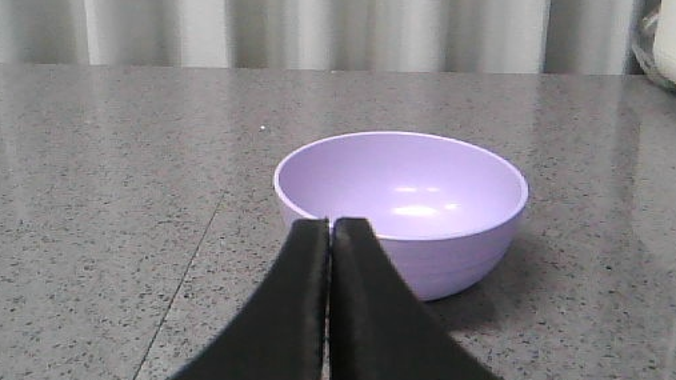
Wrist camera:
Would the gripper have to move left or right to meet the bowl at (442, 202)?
right
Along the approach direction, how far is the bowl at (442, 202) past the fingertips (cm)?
24.6 centimeters
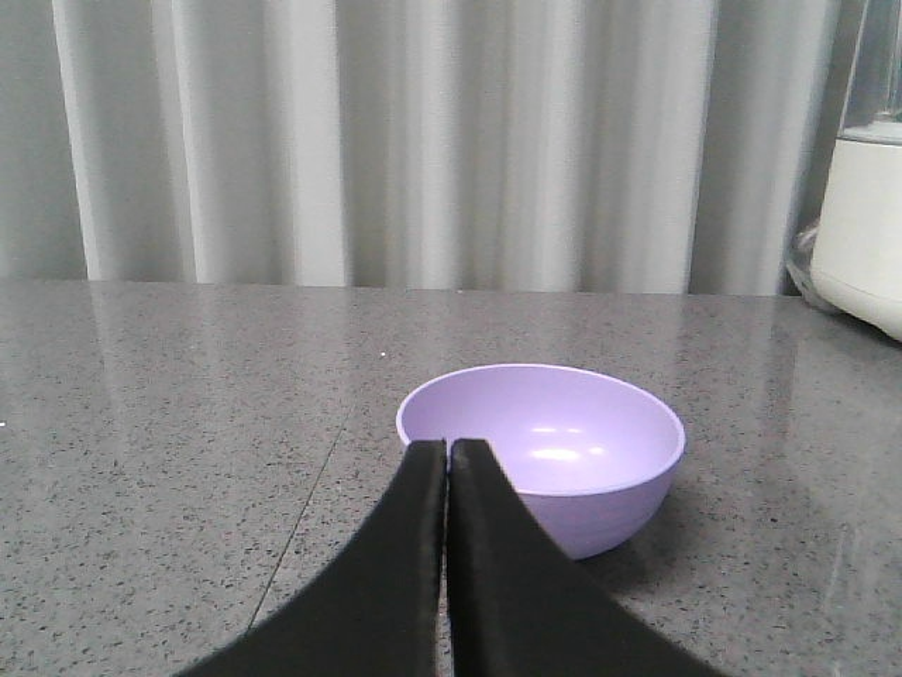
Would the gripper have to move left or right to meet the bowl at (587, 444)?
right
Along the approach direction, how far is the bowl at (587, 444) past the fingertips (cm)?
22.1 centimeters
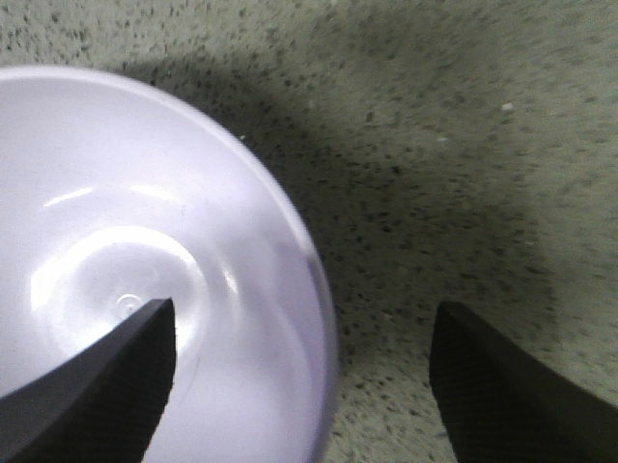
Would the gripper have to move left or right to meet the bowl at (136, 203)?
left
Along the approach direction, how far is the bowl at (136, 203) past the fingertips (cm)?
4.4 centimeters
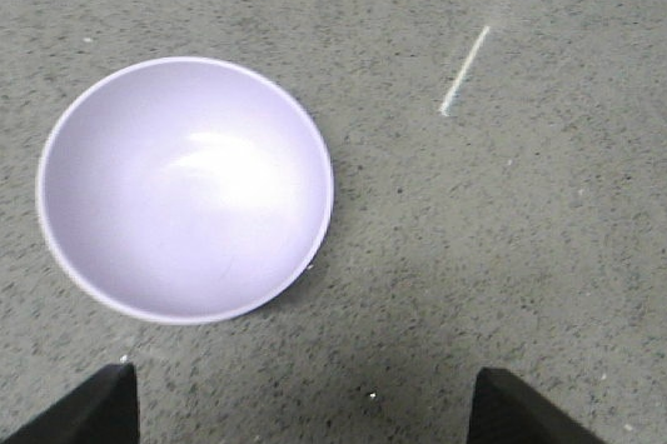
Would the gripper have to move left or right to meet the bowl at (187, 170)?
left
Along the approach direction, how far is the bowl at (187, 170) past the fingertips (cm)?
22.9 centimeters
